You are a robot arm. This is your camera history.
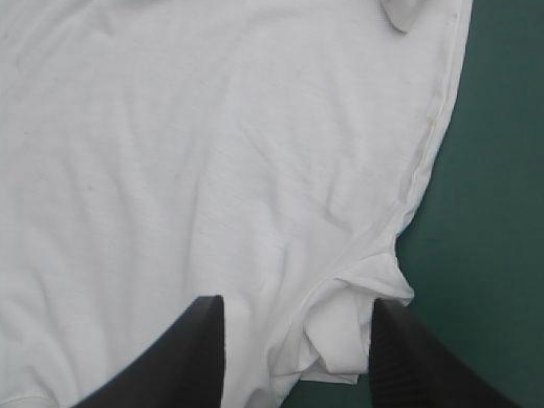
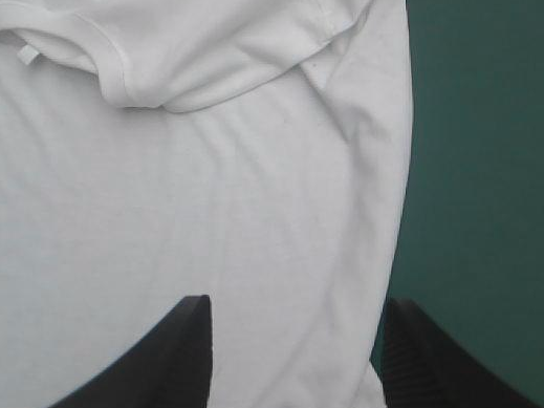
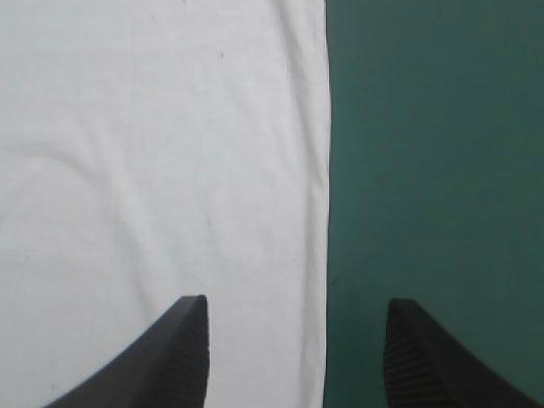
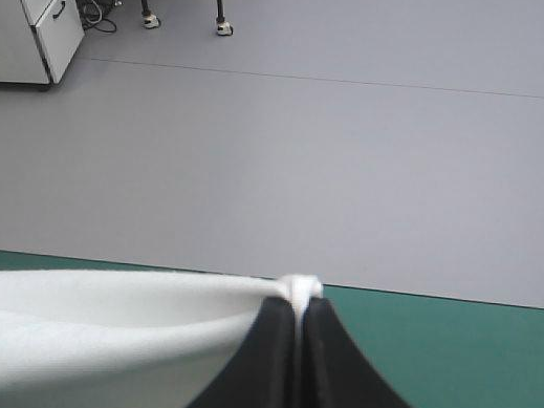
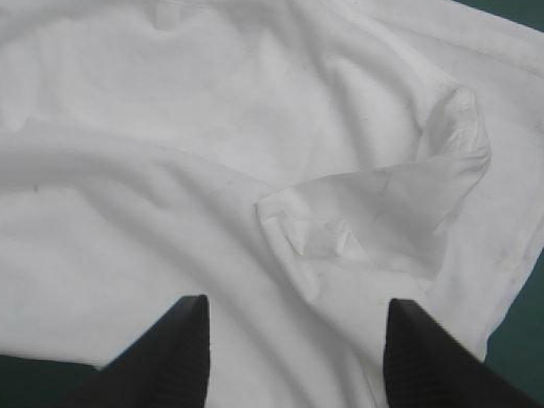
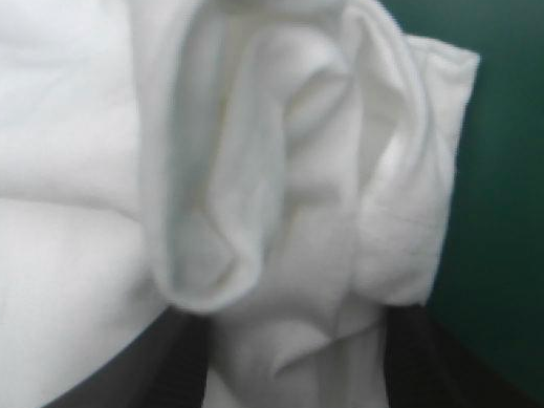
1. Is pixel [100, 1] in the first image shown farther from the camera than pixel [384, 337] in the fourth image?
no
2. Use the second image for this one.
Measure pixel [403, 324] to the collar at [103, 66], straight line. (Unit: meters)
about 0.342 meters
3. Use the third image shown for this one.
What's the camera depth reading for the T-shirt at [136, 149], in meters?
about 0.376 meters
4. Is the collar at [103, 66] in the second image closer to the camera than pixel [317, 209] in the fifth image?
no
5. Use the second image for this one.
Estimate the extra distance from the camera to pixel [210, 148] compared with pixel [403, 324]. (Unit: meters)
about 0.293 meters
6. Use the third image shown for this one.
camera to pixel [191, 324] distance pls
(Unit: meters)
about 0.103 meters
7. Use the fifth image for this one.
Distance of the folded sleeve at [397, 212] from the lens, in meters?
about 0.292 meters
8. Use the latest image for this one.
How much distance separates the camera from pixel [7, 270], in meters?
about 0.129 meters
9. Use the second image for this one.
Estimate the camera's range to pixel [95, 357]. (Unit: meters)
about 0.379 meters
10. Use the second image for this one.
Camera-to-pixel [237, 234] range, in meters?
about 0.380 meters
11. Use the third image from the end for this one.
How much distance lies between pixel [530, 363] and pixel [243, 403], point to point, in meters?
about 0.501 meters
